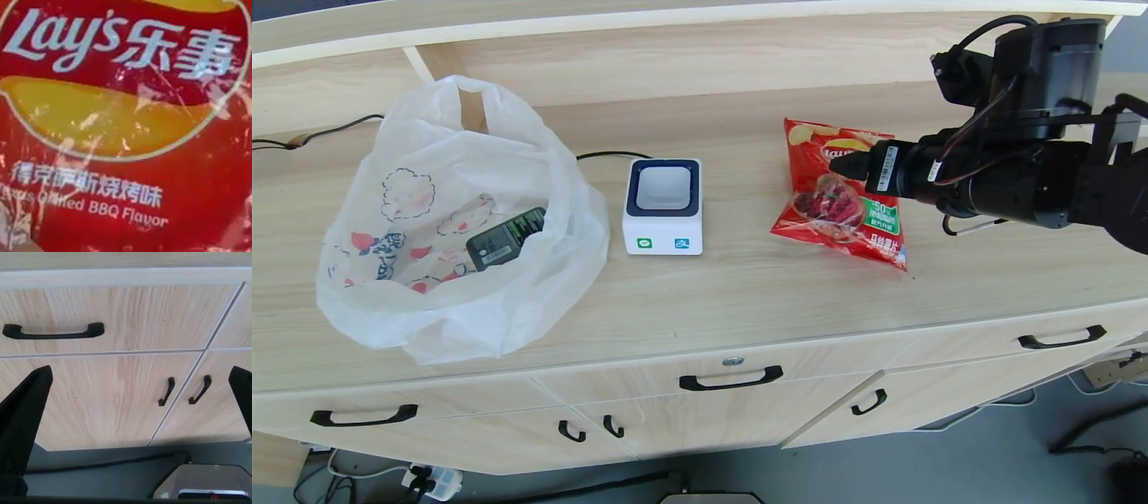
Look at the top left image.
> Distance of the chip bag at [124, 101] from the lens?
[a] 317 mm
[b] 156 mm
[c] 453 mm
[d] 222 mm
[b] 156 mm
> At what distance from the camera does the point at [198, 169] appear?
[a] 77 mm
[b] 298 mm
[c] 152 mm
[c] 152 mm
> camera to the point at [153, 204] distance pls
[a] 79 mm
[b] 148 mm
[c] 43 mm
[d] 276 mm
[b] 148 mm
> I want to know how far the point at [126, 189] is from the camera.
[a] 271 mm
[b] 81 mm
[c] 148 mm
[c] 148 mm
